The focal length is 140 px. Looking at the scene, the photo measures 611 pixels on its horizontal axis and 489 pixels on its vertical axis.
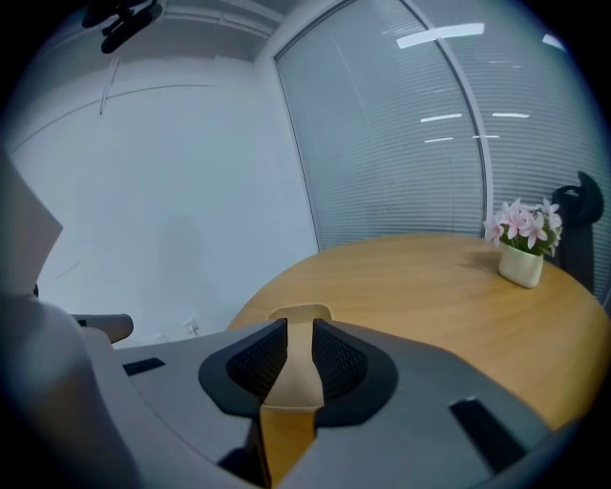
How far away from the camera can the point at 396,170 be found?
0.586 metres

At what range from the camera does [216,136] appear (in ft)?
2.411

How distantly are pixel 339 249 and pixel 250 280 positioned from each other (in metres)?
0.725

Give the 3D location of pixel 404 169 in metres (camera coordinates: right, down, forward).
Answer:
(0.466, -0.362, 0.561)

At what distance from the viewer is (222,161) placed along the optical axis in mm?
796

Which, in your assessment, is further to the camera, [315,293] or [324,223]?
[324,223]

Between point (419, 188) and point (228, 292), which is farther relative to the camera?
point (228, 292)

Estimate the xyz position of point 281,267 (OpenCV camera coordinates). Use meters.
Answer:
(-0.205, 0.183, 1.170)

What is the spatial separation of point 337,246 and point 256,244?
62.6 centimetres

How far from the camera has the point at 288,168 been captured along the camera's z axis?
1.001 meters

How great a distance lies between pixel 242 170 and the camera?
88.7cm

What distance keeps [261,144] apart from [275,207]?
0.509 meters

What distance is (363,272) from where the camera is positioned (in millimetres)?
399

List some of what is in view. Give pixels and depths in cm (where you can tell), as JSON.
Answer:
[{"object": "table", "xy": [431, 287], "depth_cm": 26.2}, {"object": "container", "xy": [298, 314]}]

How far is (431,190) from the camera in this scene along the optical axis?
513mm

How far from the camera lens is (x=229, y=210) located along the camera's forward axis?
0.870 metres

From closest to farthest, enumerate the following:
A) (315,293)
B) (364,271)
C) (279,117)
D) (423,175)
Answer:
1. (315,293)
2. (364,271)
3. (423,175)
4. (279,117)

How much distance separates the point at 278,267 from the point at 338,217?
2.029ft
